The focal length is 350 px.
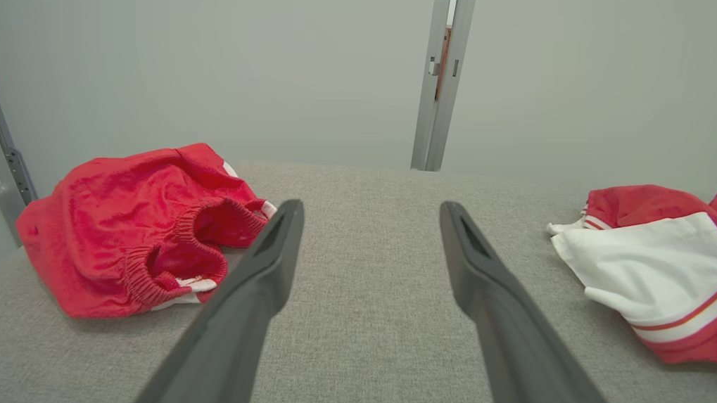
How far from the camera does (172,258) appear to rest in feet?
0.860

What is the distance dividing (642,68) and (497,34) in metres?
0.351

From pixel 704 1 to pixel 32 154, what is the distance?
1.599 meters

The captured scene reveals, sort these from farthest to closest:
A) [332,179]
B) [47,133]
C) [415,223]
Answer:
[47,133] > [332,179] > [415,223]

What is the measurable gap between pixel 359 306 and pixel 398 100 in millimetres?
601

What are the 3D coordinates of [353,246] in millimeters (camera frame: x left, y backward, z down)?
(4, -336, 44)

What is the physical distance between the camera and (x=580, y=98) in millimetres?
772

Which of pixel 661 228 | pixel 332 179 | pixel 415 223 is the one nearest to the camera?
pixel 661 228

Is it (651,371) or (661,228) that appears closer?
(651,371)

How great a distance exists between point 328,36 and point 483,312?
74.4 cm

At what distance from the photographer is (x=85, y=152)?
0.832 metres

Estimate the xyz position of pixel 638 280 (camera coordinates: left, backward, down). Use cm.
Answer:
(-21.9, -26.1, 6.2)

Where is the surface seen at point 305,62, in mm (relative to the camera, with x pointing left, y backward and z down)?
(114, -736, -304)

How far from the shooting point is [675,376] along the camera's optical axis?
237mm

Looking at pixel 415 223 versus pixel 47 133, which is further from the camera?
pixel 47 133

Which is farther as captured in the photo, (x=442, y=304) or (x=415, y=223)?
(x=415, y=223)

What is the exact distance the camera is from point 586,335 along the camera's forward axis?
0.262 meters

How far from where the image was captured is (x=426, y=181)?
48.3 centimetres

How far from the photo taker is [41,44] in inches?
27.97

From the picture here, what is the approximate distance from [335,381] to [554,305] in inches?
7.57

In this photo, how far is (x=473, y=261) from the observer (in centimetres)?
8.0

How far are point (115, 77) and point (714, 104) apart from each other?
1.403 metres

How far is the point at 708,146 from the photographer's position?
826 millimetres
